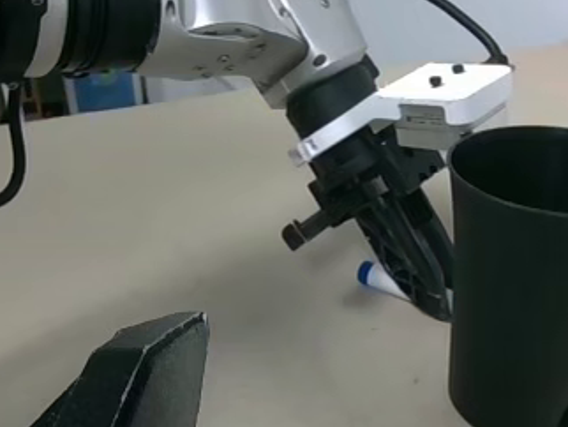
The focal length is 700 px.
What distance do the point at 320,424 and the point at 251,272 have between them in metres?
0.12

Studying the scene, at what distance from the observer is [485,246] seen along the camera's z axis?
0.24 meters

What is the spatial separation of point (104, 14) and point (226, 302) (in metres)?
0.15

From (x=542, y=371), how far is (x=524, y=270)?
0.04 m

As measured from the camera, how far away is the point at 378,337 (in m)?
0.33

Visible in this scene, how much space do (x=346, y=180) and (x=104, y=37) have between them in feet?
0.41

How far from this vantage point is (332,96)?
33.3 cm

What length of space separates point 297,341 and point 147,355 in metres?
0.26

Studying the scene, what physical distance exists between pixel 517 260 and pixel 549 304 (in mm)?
20

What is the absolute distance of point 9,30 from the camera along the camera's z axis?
0.863 ft

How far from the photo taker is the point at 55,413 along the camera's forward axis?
71 millimetres

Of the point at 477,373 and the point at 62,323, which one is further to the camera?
the point at 62,323

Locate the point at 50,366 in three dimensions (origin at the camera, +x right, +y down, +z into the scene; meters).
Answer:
(-0.107, 0.071, 0.319)

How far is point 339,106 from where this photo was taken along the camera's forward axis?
0.33 m

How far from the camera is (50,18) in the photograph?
0.27m

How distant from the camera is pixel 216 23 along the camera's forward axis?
0.982 ft

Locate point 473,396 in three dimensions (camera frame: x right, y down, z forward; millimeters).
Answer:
(75, 73, 269)

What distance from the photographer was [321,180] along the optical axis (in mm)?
347

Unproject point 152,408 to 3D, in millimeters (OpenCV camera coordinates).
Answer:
(-15, 22, 77)
